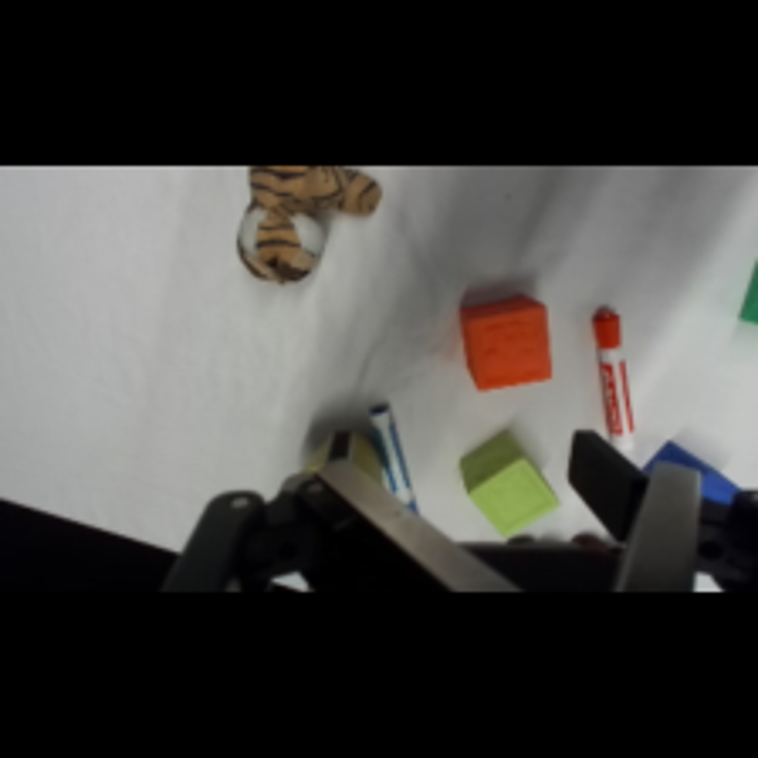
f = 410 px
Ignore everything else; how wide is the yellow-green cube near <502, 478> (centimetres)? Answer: The width of the yellow-green cube near <502, 478> is 5.3 cm.
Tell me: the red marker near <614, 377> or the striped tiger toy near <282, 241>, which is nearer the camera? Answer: From the camera's viewpoint, the closer of the red marker near <614, 377> and the striped tiger toy near <282, 241> is the striped tiger toy.
